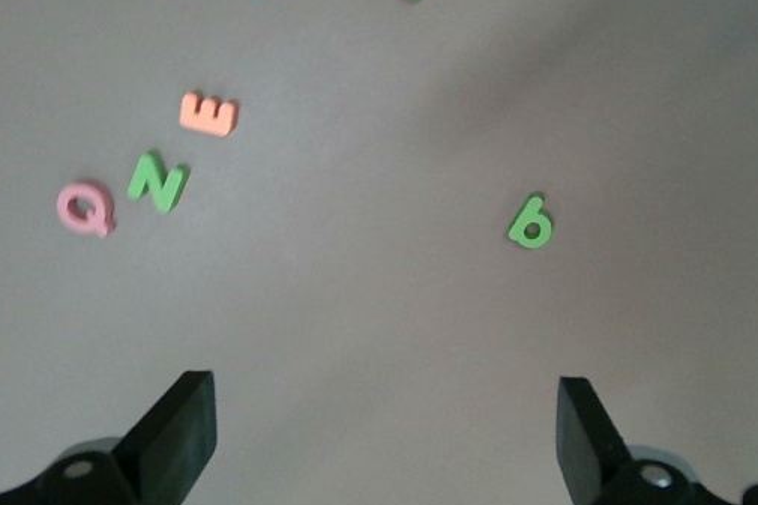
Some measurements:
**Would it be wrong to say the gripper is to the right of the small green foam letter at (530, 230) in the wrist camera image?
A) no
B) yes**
B)

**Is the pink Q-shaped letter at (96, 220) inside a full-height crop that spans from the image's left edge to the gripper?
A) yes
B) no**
A)

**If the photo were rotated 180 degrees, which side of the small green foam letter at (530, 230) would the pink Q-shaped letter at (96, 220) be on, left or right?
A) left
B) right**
B)

